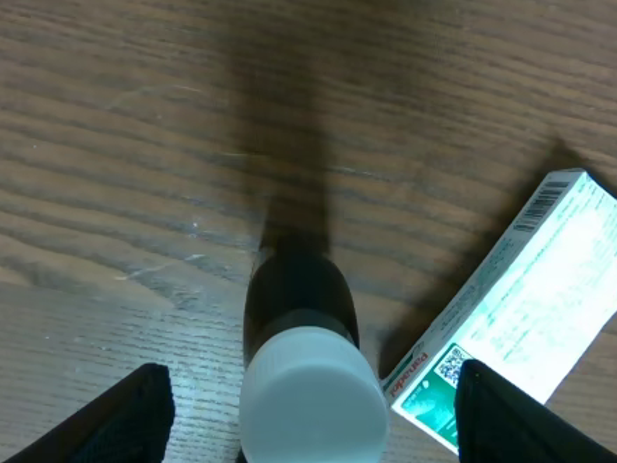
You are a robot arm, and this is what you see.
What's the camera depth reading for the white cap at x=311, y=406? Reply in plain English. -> The white cap at x=311, y=406 lies at roughly 3.4 in from the camera.
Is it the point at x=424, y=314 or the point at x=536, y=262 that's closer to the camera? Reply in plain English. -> Looking at the point at x=424, y=314 and the point at x=536, y=262, the camera sits closer to the point at x=536, y=262.
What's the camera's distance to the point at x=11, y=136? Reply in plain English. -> From the lens, the point at x=11, y=136 is about 7.2 in away.
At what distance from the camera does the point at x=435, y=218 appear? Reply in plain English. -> Relative to the camera, the point at x=435, y=218 sits at a depth of 7.9 in.
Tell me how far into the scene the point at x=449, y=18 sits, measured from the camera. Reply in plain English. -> The distance between the lens and the point at x=449, y=18 is 7.6 in.
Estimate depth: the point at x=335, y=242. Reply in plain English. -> The point at x=335, y=242 lies at roughly 7.8 in from the camera.
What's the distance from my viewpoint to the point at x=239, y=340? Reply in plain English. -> Measured from the camera, the point at x=239, y=340 is 7.8 in away.
